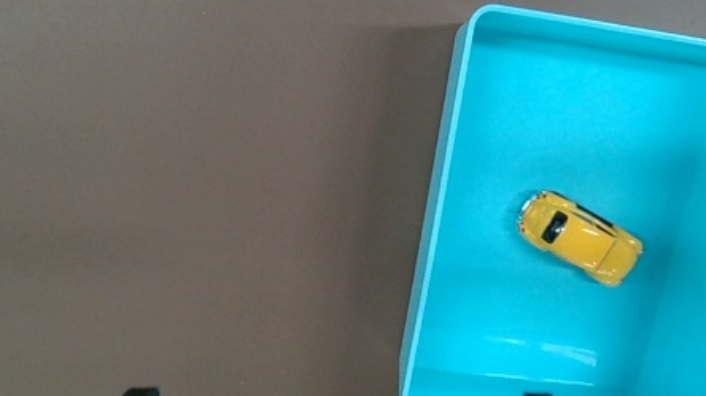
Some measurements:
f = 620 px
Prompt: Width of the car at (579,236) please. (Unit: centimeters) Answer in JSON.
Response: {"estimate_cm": 4.3}

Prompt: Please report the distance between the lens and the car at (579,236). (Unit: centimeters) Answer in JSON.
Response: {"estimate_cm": 48.4}

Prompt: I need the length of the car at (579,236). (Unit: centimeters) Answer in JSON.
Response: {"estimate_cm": 10.2}

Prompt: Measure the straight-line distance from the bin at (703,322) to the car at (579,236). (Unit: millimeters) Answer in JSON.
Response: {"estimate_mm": 113}

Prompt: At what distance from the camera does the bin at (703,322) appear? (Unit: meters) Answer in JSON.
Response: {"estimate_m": 0.469}

